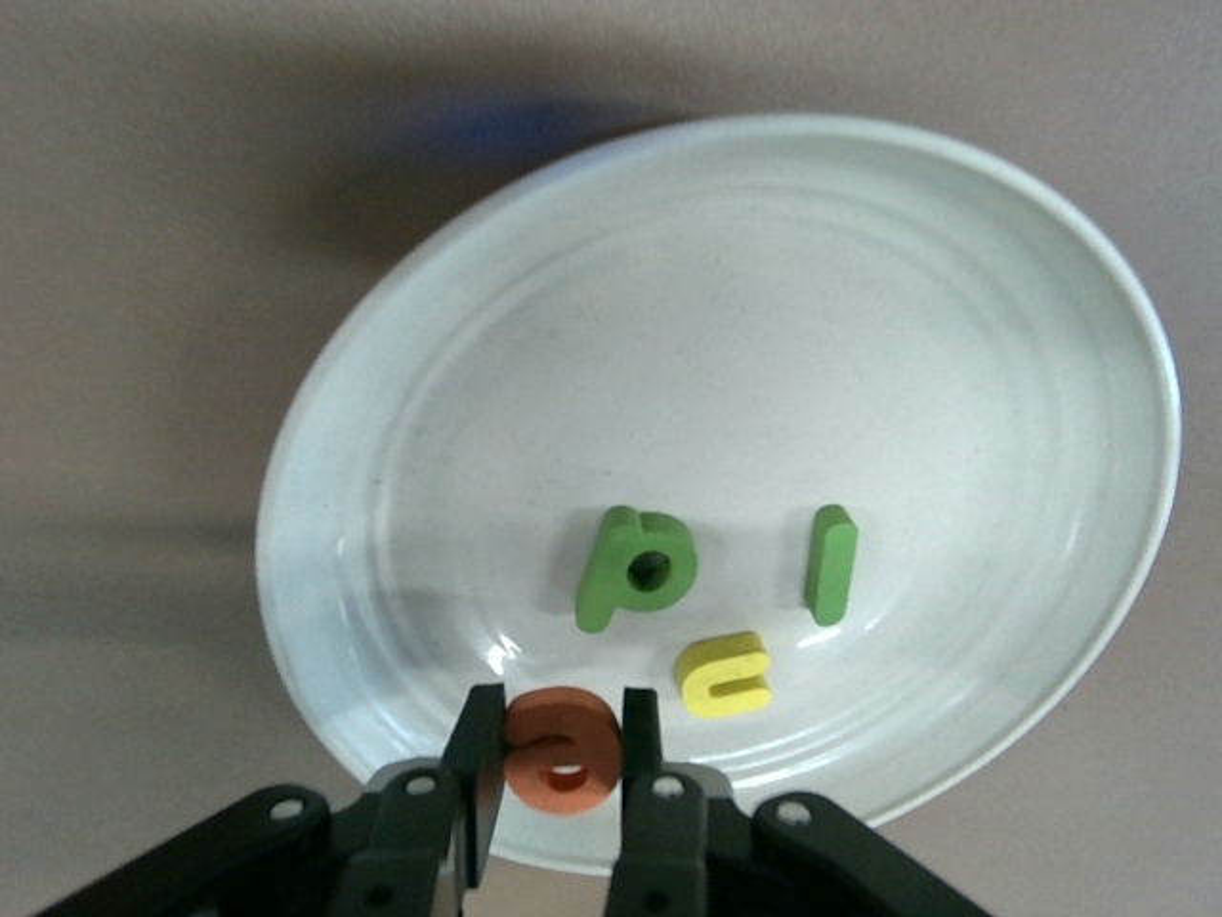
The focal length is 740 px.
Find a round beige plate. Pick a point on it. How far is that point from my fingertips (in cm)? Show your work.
Where the fingertips would meet: at (567, 730), depth ≈ 16.4 cm
Round beige plate: at (764, 285), depth ≈ 15.1 cm
Forward = object depth − fingertip depth = 15.1 − 16.4 = -1.3 cm
Right of the fingertips ≈ 4.1 cm
Down from the fingertips ≈ -9.6 cm
Total distance = √(forward² + right² + down²) = √((-1.3)² + 4.1² + (-9.6)²) = 10.5 cm
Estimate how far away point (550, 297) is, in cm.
14.4
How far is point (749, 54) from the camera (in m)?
0.135
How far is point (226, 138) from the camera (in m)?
0.132
